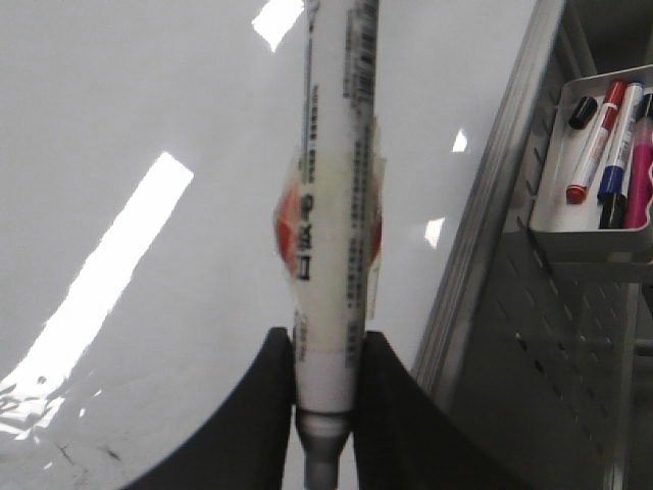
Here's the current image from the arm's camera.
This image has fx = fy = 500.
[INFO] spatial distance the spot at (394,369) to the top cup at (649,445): top cup not found
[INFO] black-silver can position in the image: not in frame
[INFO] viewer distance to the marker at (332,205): 101 mm
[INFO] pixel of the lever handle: lever handle not visible
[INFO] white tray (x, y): (592,239)
